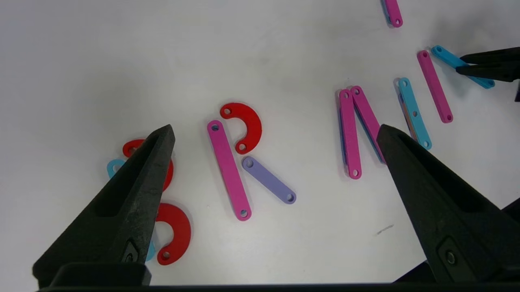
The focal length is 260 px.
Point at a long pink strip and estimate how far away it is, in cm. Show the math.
Position in the image: (345, 94)
Edge pixels: (344, 89), (355, 179)
Apparent size = sqrt((355 - 344)**2 + (179 - 89)**2) = 91 px
Real size ~ 13.1 cm
Depth = focal length * real size / apparent size = 260 * 13.1 / 91 = 37.4 cm
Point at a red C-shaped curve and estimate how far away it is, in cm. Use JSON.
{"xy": [235, 110], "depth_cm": 34.4}
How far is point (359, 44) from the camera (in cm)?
40.8
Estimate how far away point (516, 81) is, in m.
0.485
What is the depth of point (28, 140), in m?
0.288
